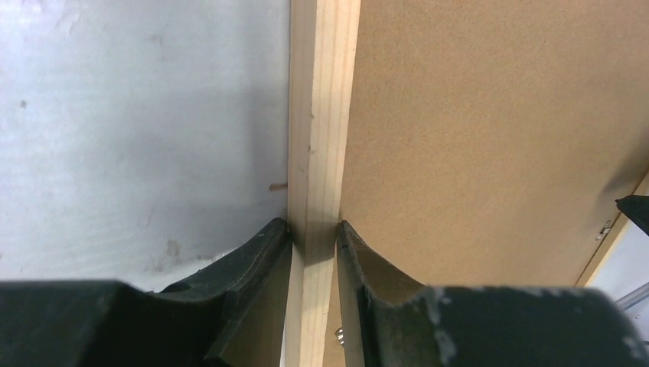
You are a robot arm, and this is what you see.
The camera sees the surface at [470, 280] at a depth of 245 millimetres.
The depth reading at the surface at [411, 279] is 81 millimetres.
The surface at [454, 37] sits 136 millimetres from the camera.
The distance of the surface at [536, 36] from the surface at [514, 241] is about 150 millimetres.
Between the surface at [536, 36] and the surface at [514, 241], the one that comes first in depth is the surface at [536, 36].
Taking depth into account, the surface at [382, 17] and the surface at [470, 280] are 202 millimetres apart.
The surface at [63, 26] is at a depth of 85 millimetres.
